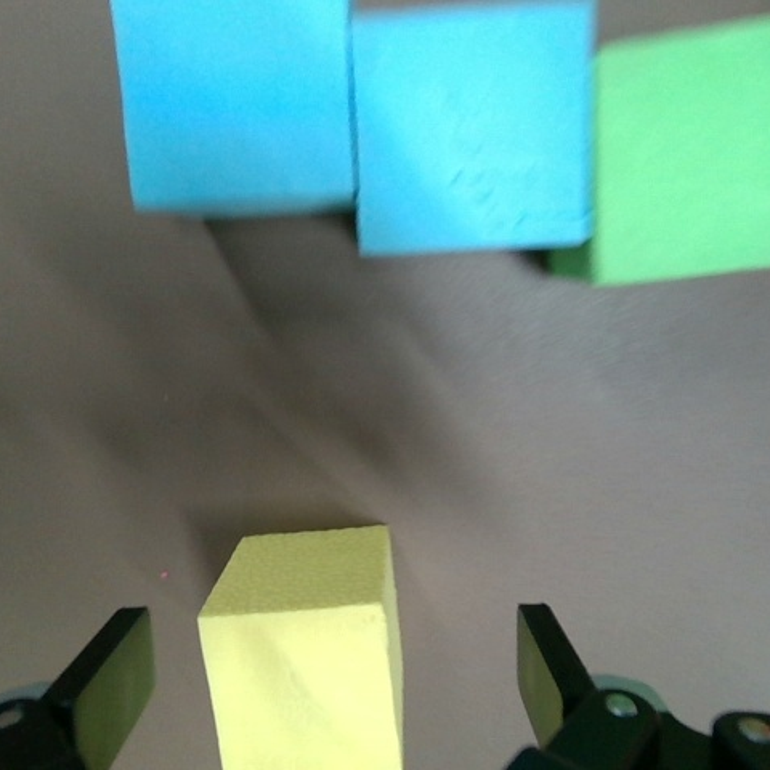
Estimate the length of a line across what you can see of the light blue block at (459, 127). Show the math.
Real size ≈ 6.0 cm
Endpoints: (357, 131), (591, 124)
Apparent size = √((591 − 357)² + (131 − 124)²) = 234 px
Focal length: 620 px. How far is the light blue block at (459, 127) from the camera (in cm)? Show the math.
Depth = focal length × real size ÷ apparent size = 620 × 6.0 ÷ 234 = 15.9 cm
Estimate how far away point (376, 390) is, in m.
0.234
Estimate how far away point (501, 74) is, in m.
0.156
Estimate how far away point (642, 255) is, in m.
0.164
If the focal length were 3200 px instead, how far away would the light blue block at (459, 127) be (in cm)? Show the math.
Depth = focal length × real size ÷ apparent size = 3200 × 6.0 ÷ 234 = 82.1 cm
